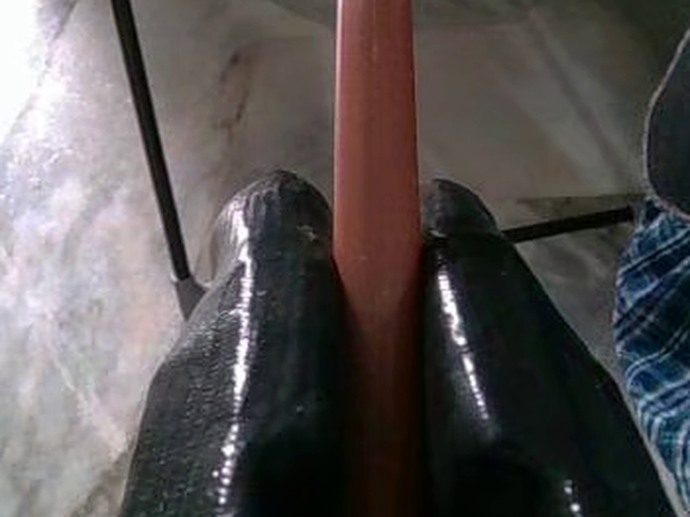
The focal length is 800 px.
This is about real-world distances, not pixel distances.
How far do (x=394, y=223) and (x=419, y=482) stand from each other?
0.076ft

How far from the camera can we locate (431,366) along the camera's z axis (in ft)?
0.222

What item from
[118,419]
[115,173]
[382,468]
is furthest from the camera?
[115,173]

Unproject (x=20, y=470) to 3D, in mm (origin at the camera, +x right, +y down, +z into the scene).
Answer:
(-304, 199, 745)

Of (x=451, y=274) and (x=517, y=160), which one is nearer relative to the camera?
(x=451, y=274)

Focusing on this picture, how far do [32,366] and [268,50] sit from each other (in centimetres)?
49.9

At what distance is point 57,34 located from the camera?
41.36 inches

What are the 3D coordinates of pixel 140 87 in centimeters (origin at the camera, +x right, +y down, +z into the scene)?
(-17.1, -14.3, 64.8)

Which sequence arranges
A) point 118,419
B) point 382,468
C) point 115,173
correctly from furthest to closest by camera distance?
1. point 115,173
2. point 118,419
3. point 382,468

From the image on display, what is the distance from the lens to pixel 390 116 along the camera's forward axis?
0.261 feet

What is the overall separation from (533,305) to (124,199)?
0.884m

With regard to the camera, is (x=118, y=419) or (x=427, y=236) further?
(x=118, y=419)

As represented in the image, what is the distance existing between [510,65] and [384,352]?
3.301ft

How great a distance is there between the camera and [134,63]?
25.06 inches

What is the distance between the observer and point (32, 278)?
0.851 metres

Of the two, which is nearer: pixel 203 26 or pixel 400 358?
pixel 400 358

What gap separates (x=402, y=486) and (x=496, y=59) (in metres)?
1.017

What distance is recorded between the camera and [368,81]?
8.1 centimetres

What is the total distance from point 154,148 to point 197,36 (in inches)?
16.25

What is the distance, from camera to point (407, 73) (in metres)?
0.083

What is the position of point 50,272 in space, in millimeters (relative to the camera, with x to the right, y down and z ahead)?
(-323, 15, 856)

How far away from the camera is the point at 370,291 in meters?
0.073

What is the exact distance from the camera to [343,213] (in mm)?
78
